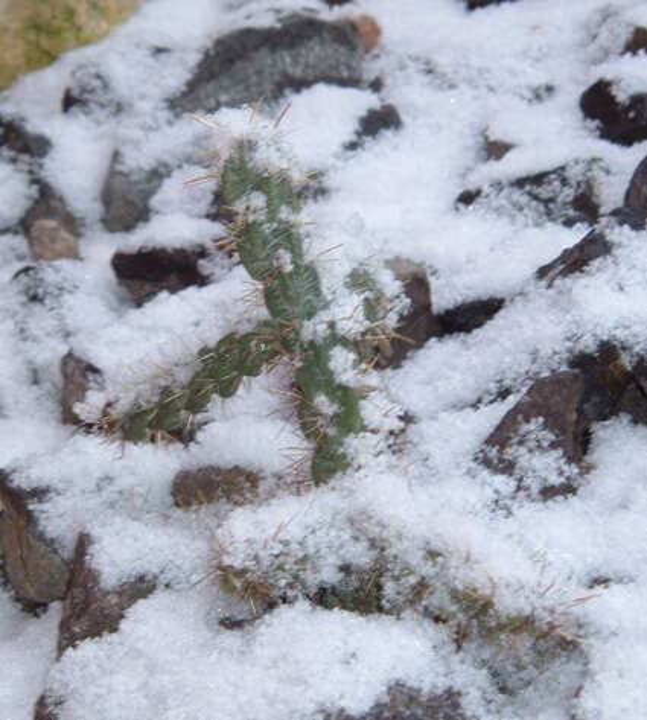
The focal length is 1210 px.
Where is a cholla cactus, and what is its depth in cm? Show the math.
Location: (283, 324)
Edges: (262, 142), (314, 480)
Apparent size = sqrt((314 - 262)^2 + (480 - 142)^2) = 342 px
Real size ≈ 11.6 cm
Distance = focal length * real size / apparent size = 1210 * 11.6 / 342 = 41.0 cm
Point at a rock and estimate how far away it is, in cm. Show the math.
Location: (273, 63)
Edges: (171, 102), (361, 40)
Apparent size = sqrt((361 - 171)^2 + (102 - 40)^2) = 200 px
Real size ≈ 10.4 cm
Distance = focal length * real size / apparent size = 1210 * 10.4 / 200 = 62.9 cm
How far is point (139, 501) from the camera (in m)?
0.47
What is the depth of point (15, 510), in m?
0.47
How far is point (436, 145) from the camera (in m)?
0.61
